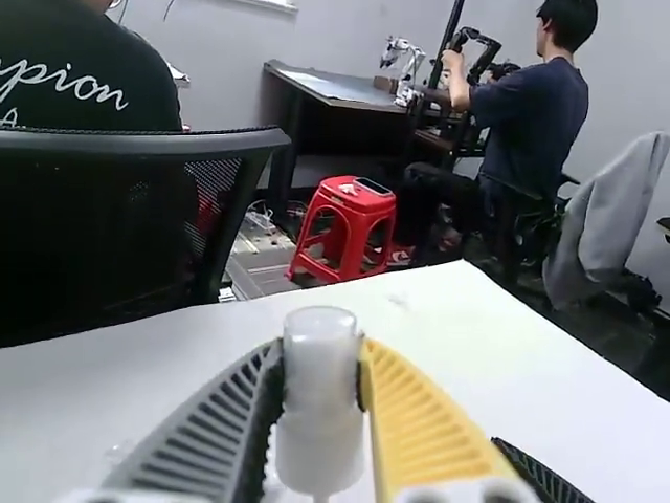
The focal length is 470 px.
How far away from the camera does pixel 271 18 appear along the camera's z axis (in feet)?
6.832

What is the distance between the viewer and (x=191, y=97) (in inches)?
81.43

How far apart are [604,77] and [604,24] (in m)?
0.253

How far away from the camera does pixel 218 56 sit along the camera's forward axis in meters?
2.043

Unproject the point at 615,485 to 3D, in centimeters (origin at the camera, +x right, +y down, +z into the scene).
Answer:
(24.8, 20.7, 42.0)

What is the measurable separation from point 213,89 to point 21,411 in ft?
6.379

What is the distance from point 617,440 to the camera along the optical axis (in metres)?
0.464

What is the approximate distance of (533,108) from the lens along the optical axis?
1.608 metres

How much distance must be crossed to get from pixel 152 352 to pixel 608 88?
8.641ft

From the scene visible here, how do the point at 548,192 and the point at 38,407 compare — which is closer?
the point at 38,407

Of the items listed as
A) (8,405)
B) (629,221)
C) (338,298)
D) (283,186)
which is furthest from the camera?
(283,186)

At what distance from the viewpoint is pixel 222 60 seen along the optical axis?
206.1 centimetres

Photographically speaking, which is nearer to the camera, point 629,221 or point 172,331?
point 172,331

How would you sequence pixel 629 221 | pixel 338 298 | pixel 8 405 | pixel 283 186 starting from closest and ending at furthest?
pixel 8 405 → pixel 338 298 → pixel 629 221 → pixel 283 186

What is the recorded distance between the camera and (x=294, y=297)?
553mm

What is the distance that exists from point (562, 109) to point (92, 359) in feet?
5.374

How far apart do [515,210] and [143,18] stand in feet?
5.245

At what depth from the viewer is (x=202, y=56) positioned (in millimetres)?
2011

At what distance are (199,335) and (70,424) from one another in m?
0.136

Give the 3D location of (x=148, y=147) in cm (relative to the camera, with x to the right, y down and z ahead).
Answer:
(-18.1, -10.1, 45.4)

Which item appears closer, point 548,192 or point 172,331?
point 172,331

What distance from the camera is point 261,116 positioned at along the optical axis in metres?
2.268

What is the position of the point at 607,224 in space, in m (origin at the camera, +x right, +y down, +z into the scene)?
(0.895, -0.093, 1.567)
